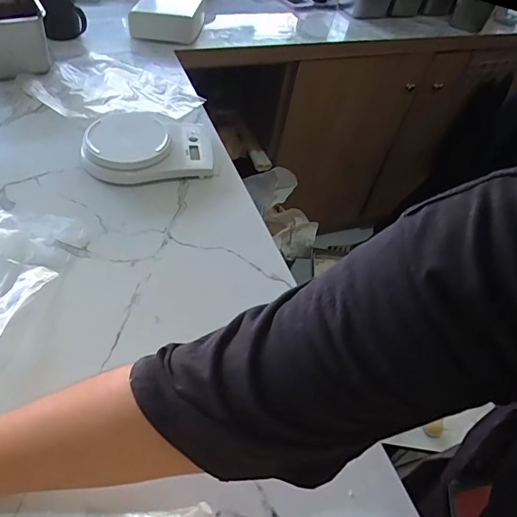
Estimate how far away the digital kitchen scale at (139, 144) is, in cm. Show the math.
Opposite edges: (80, 152), (212, 146)
Physical span ≈ 20.2 cm
Apparent span = √((212 - 80)² + (152 - 146)²) = 132 px
Focal length ≈ 400 px
Distance from the camera = focal length · physical span / apparent span = 400 · 20.2 / 132 = 61.2 cm
